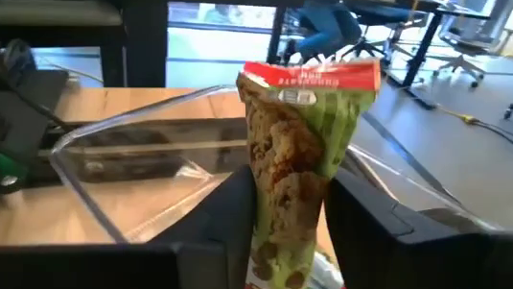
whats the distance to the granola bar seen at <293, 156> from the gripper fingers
2.6 centimetres
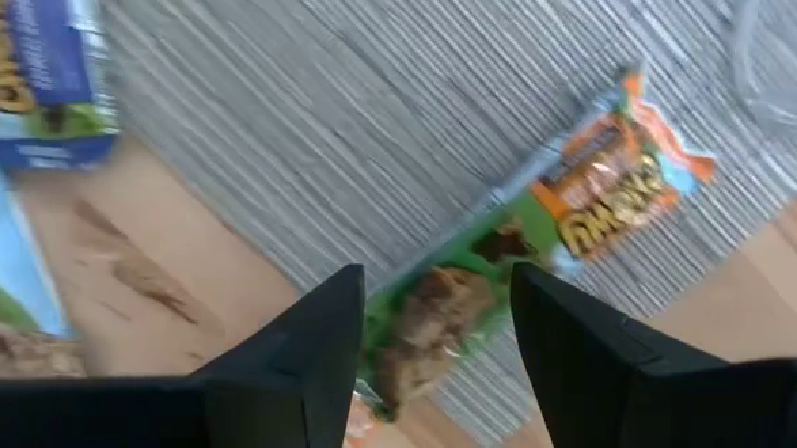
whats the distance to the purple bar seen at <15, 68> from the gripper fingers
11.9 centimetres
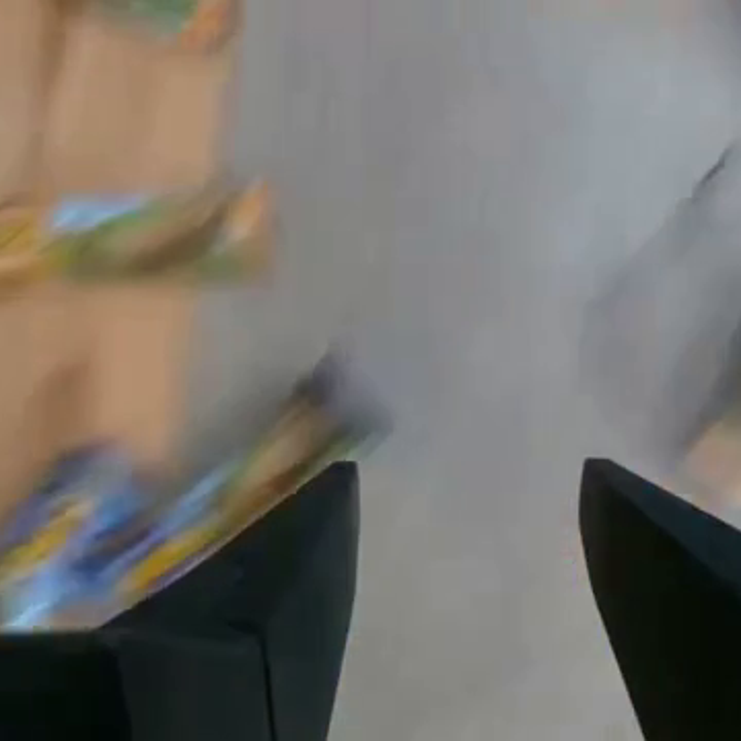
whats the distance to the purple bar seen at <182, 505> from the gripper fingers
17.7 centimetres
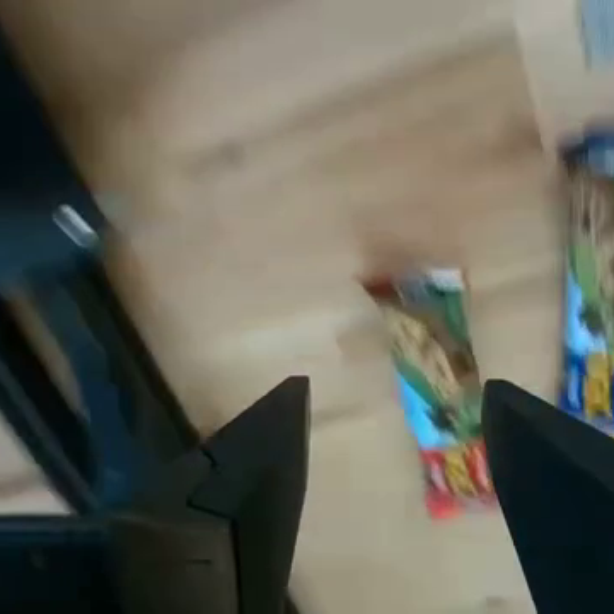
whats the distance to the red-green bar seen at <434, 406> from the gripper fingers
12.1 centimetres
